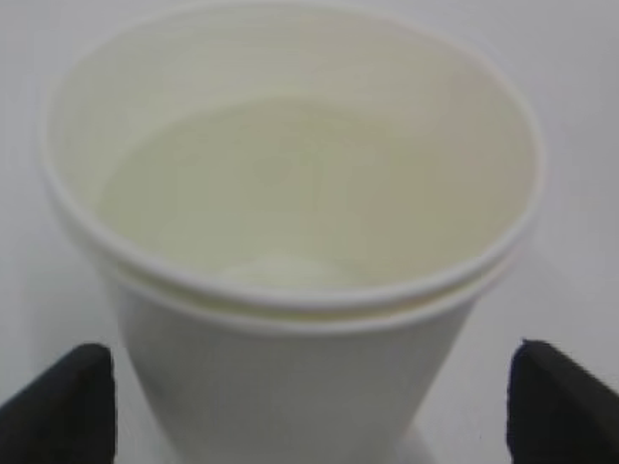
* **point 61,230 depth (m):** 0.216
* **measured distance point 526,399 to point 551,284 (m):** 0.115
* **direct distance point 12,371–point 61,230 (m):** 0.051
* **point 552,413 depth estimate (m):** 0.098
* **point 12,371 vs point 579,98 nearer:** point 12,371
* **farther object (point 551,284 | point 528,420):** point 551,284
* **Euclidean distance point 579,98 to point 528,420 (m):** 0.214
